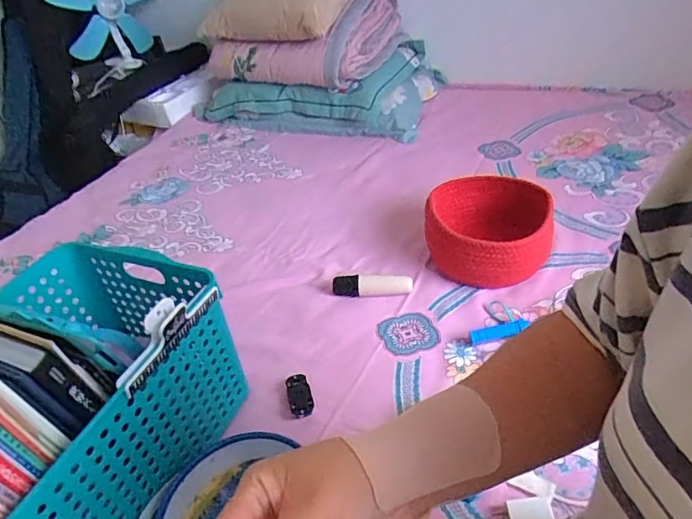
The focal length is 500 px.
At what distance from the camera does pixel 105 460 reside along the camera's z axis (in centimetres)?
47.7

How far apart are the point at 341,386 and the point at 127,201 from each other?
745 mm

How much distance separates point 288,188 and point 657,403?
3.260 feet

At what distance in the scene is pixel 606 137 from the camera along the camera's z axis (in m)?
1.113

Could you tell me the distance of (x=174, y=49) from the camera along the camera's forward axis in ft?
5.484

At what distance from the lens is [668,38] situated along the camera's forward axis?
1622 mm

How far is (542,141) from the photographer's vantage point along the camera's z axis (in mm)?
1135

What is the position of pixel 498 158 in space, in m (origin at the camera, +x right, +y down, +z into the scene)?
(0.347, -0.229, 1.122)

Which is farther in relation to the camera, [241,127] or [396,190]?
[241,127]

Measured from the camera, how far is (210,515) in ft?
1.887

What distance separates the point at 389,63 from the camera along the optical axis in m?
1.340

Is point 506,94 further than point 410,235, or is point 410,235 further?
point 506,94

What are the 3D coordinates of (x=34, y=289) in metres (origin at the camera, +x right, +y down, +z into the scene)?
(-0.401, 0.039, 0.648)

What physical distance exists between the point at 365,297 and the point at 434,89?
0.840 m

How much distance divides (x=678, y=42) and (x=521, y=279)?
141.1 centimetres

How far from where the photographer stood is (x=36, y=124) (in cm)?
158.8

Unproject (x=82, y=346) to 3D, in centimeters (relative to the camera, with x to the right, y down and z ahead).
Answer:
(-27.0, 9.0, 51.4)

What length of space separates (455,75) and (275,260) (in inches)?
36.31

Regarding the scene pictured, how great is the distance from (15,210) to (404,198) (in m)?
1.374

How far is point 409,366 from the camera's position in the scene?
71.7cm

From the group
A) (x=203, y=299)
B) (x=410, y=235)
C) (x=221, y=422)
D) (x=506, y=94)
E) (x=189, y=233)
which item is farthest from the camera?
(x=506, y=94)

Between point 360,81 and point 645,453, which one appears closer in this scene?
point 645,453

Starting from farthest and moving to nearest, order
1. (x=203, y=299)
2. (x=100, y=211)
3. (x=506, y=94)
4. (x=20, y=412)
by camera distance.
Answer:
(x=506, y=94) → (x=100, y=211) → (x=203, y=299) → (x=20, y=412)
